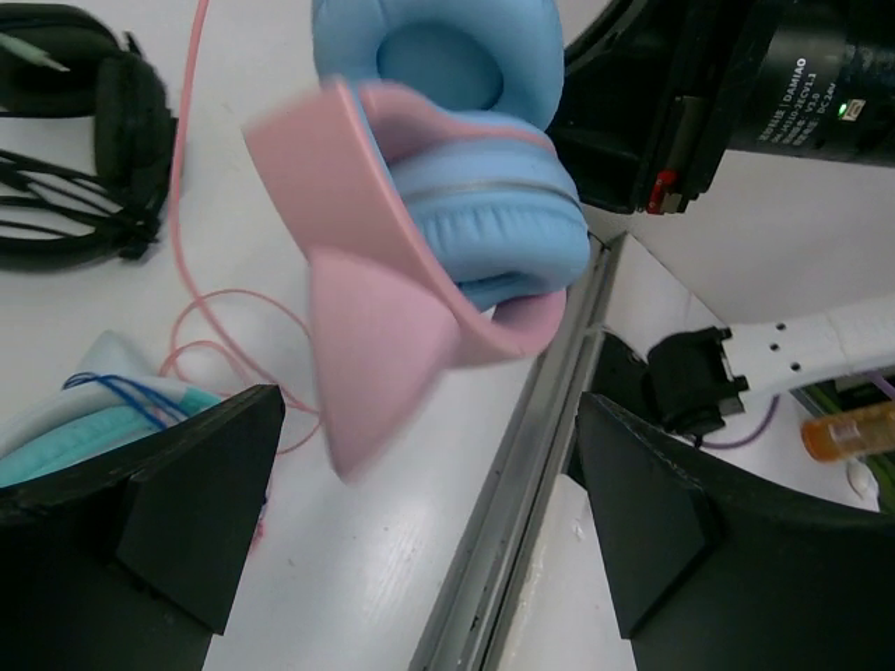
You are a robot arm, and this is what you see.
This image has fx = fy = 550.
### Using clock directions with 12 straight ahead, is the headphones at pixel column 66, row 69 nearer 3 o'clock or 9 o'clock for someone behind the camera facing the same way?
9 o'clock

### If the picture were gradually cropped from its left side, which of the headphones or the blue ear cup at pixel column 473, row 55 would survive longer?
The blue ear cup

